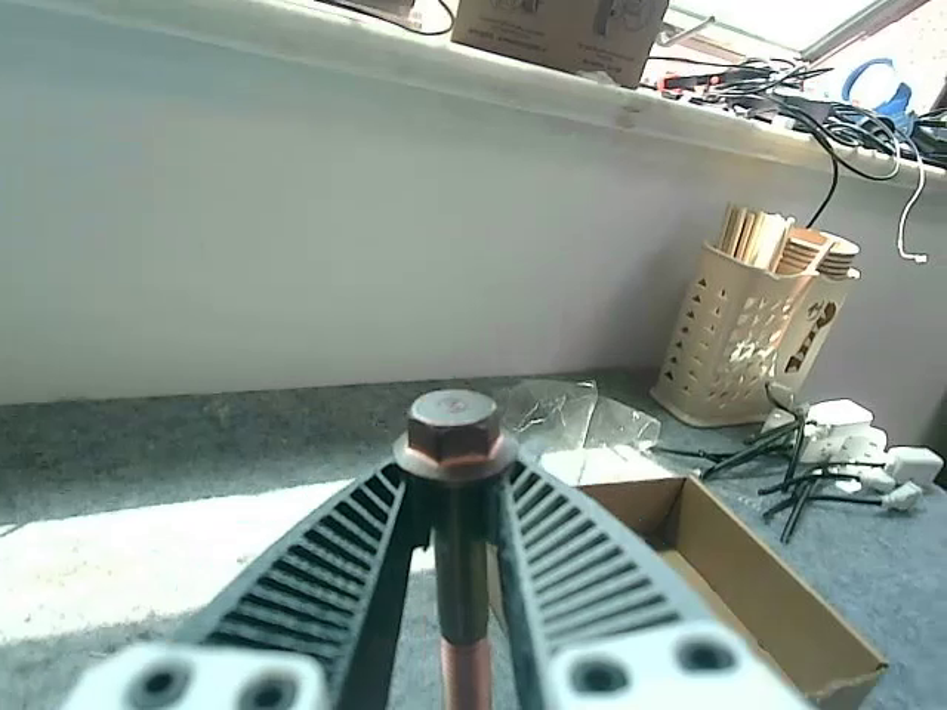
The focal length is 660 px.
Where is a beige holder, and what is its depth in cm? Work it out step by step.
Location: (742, 309)
Endpoints: (719, 425), (772, 274)
Apparent span = sqrt((772 - 719)^2 + (425 - 274)^2) = 160 px
True span: about 15.2 cm
Distance from the camera = focal length * true span / apparent span = 660 * 15.2 / 160 = 62.7 cm
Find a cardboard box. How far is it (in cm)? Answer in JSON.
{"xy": [745, 583], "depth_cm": 39.3}
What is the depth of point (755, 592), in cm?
38.6
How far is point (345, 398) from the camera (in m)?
0.531
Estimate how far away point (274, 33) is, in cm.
37.9
